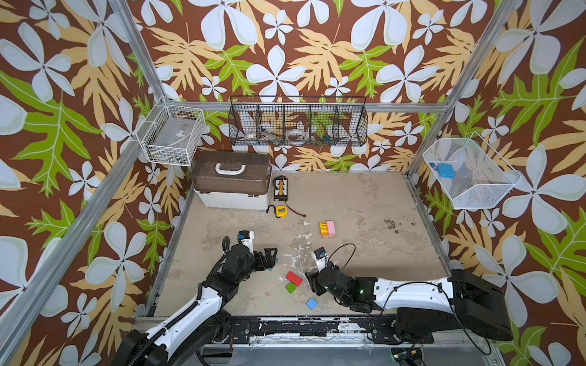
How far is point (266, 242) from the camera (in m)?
0.974
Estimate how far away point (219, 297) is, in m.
0.581
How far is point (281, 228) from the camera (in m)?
1.011
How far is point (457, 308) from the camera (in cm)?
43.0
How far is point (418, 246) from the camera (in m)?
0.958
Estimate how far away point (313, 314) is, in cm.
79.8
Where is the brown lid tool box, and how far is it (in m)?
(232, 186), 0.966 m
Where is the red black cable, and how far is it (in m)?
(303, 215), 1.051 m
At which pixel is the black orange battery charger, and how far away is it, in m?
(280, 187), 1.142 m
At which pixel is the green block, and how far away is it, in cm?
(291, 288), 84.8 cm
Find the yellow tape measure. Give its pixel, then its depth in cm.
(282, 211), 104.2 cm
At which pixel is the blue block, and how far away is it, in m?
(312, 304), 0.808 m
